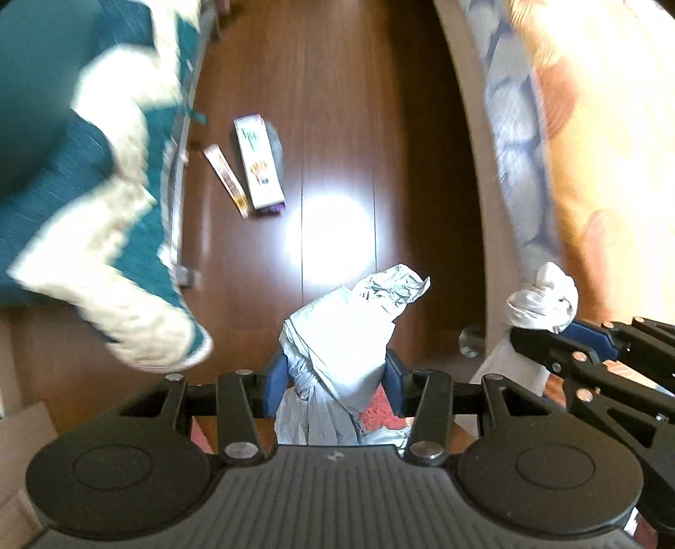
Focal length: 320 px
Along the camera's viewing axis, the teal zigzag quilt near (85, 211) is 6 in out.
Of the two, the crumpled grey bag near (337, 330) and the small carton near (260, 164), the one nearest the camera is the crumpled grey bag.
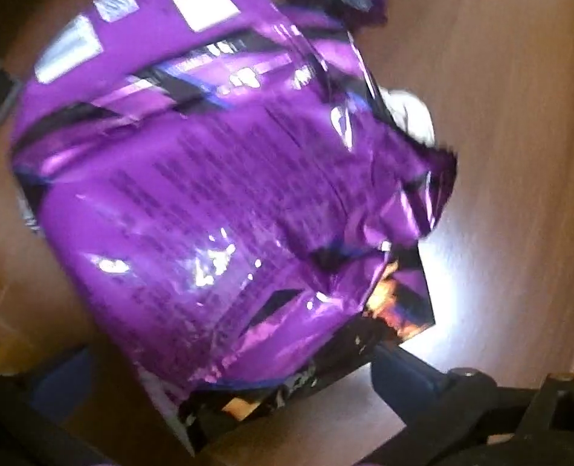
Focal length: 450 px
Along the camera's viewing axis, point (244, 299) is 6 in out.
Of the two, point (537, 280) and the purple snack bag near (224, 206), the one nearest the camera is the purple snack bag near (224, 206).
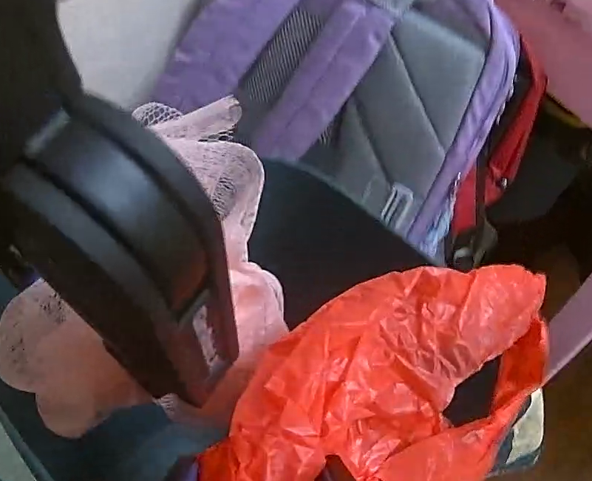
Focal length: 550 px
Along the camera's viewing axis, the orange plastic bag near (370, 385) is 6 in out.
Of the two, point (523, 29) and point (434, 40), the one nearest the camera is point (434, 40).
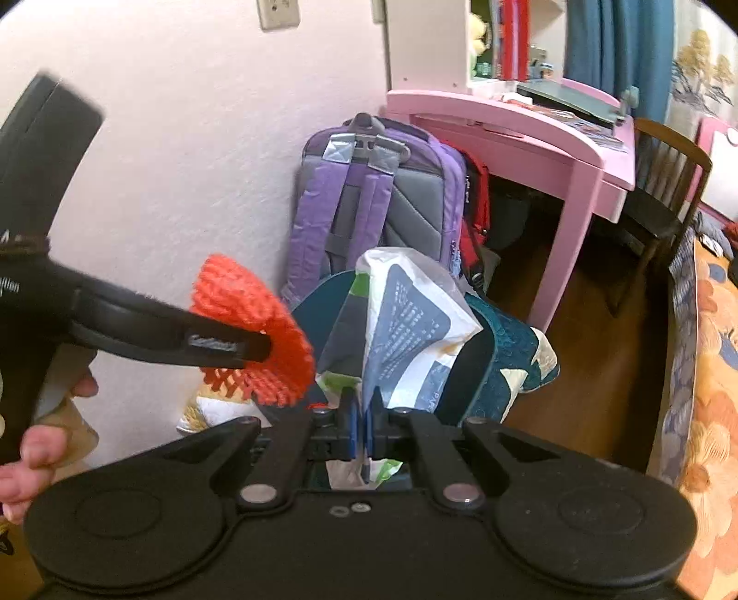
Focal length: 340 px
Along the camera's viewing axis, the wood floor near (595, 333) is 43 in out.
Of the two, point (625, 253) and point (118, 203), the one nearest the camera is point (118, 203).
